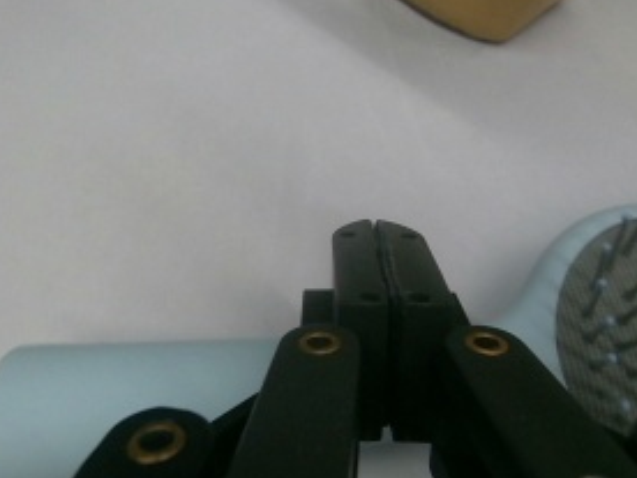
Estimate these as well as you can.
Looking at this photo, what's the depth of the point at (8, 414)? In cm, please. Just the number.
11.2
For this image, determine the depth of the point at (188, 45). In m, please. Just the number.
0.178
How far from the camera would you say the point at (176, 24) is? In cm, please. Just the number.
18.4
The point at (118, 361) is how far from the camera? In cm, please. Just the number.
10.3
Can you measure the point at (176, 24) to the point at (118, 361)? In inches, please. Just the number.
5.2
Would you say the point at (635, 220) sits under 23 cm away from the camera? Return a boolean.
True
